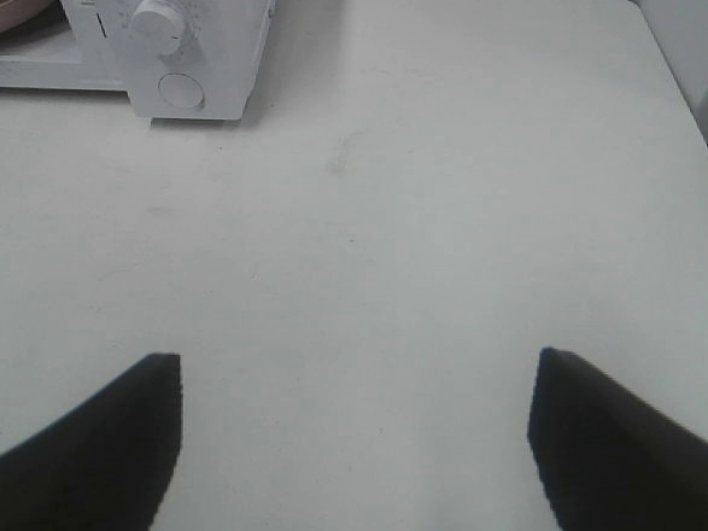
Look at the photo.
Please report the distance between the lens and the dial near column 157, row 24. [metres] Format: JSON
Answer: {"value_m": 0.424}
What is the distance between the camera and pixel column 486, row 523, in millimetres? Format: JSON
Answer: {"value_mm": 327}
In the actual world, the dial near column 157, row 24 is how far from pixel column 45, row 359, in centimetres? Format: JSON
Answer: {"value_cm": 23.9}
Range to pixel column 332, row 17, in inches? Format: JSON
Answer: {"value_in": 25.3}
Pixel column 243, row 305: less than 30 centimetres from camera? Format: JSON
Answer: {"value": false}
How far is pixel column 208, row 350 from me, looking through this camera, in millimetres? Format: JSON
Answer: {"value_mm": 393}
